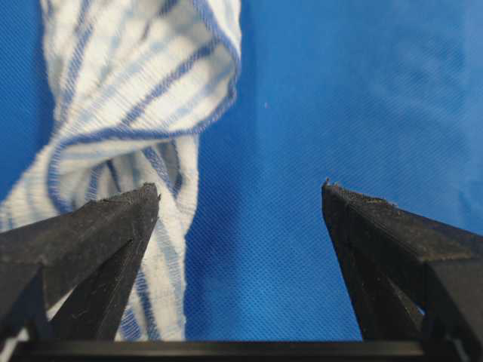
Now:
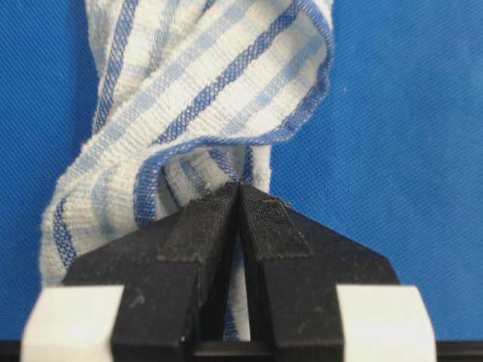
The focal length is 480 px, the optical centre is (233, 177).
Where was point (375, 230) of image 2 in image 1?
moved
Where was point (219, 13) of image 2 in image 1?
[147, 48]
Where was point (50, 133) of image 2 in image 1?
[18, 158]
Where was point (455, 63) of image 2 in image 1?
[355, 77]
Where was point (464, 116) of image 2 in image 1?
[367, 119]
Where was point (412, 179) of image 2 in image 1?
[327, 174]
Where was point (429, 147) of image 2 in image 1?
[339, 146]
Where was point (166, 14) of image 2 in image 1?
[108, 52]
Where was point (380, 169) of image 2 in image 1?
[300, 167]
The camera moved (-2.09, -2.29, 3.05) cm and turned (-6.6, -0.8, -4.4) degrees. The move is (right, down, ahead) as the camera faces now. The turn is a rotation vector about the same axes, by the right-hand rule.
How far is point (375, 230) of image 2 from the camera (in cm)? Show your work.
Same point in image 1: it moved, so can't triangulate
Depth by eye ≈ 11.3 cm
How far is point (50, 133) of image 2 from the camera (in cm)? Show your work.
Same point in image 1: (18, 158)
Lens distortion: small
Without the rotation = (18, 158) rotated by (6.6, 0.8, 4.4) degrees = (27, 86)
Shift in y = 86 - 133 = -47 px
Pixels from centre = 86 - 177 = -91 px
Depth = (focal length · move down - pixels from centre · move ahead) / shift = (480 · (-2.29) - (-91) · 3.05) / (-47) = (-1099.2 - (-277.55)) / (-47) = -821.65 / (-47) = 17.5 cm
